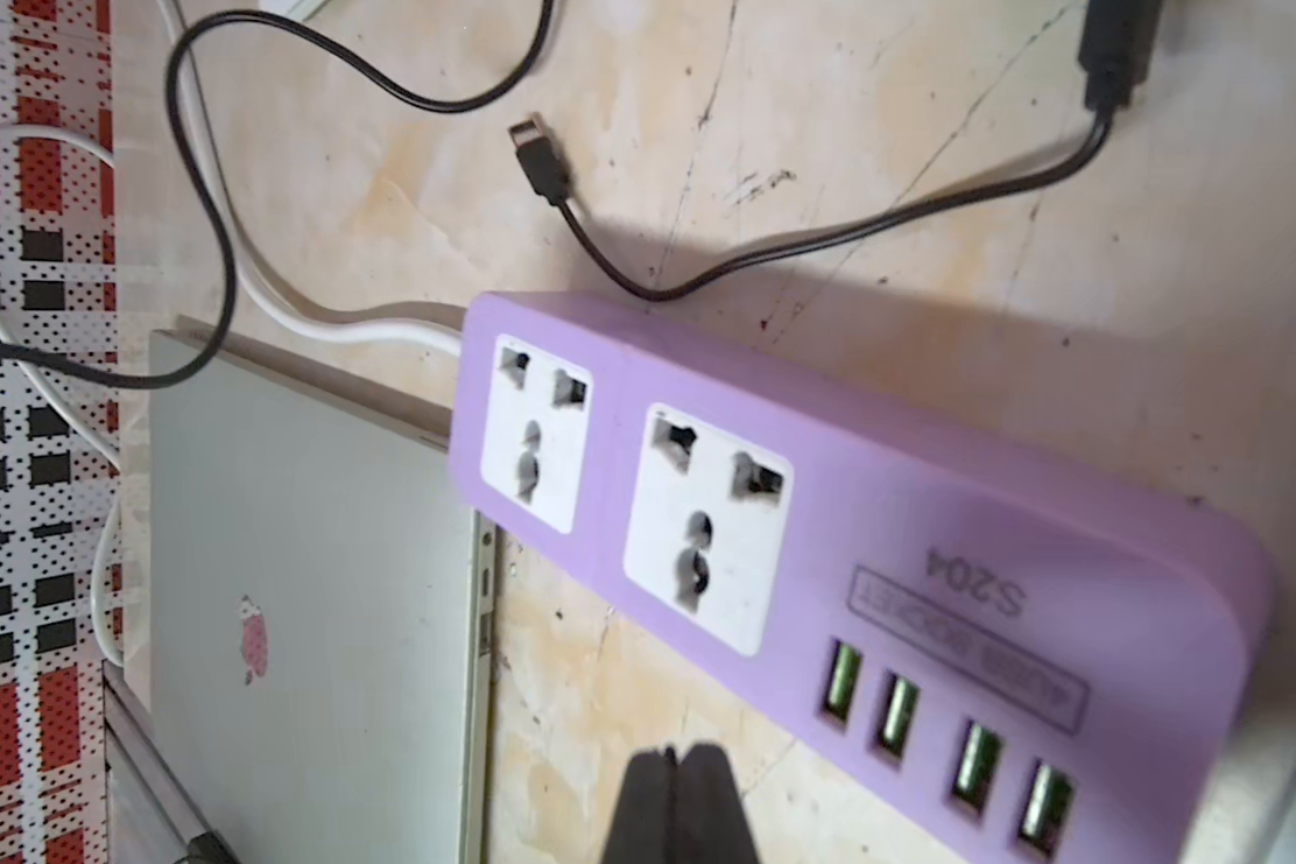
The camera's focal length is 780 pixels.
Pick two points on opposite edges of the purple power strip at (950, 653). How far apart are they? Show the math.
Actual span ≈ 15.0 cm
Endpoints: (459, 481), (1221, 748)
Span in the image = sqrt((1221 - 459)^2 + (748 - 481)^2) = 807 px
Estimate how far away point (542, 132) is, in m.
0.213
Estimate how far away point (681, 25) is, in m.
0.178
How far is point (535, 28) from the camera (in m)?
0.213
